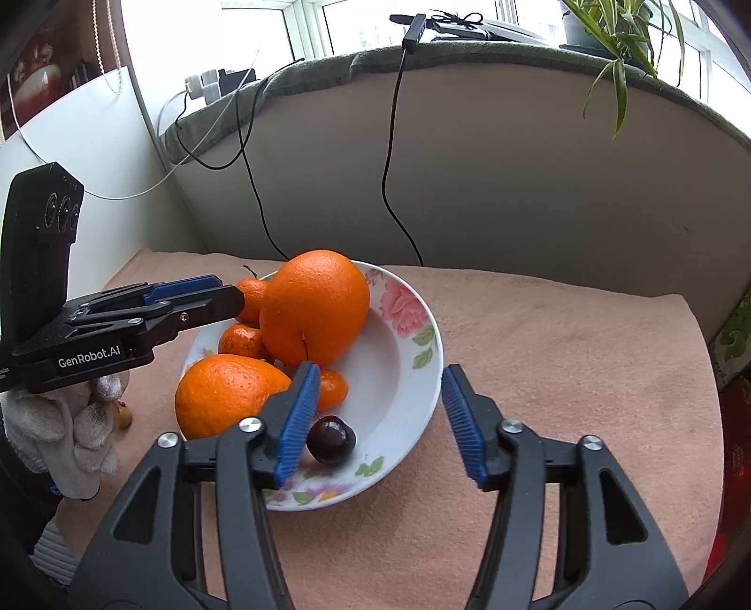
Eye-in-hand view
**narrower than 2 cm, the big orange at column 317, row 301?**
no

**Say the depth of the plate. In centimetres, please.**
17.0

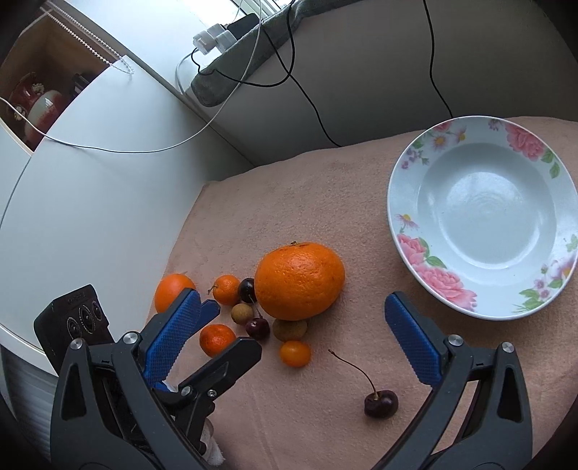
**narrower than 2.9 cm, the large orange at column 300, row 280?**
no

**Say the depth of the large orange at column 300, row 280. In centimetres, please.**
15.0

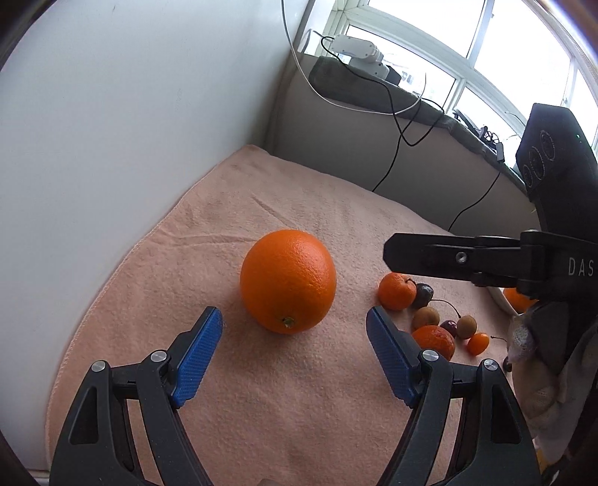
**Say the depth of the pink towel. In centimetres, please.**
11.7

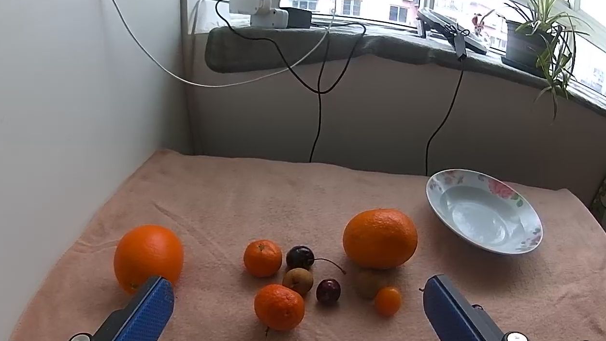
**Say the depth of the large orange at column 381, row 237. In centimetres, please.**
25.5

